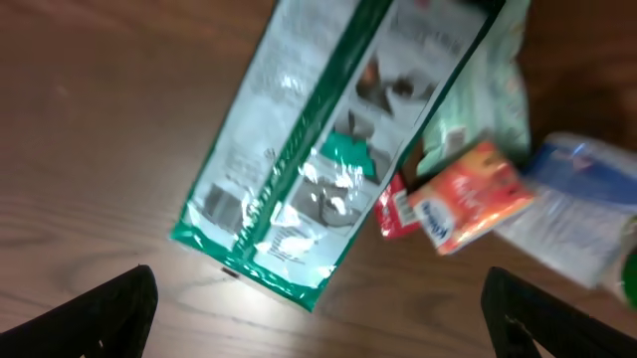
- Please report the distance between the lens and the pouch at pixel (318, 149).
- Approximately 23.9 cm.
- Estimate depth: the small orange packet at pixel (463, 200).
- I'd say 22.8 cm.
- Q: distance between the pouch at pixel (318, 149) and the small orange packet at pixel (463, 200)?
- Best guess: 10.9 cm.
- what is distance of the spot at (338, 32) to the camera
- 21.8 cm, roughly.
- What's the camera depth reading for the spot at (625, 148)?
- I'd say 26.4 cm.
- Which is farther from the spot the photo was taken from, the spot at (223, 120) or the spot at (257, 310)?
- The more distant is the spot at (257, 310).
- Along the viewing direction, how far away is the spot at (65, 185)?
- The depth is 27.1 cm.
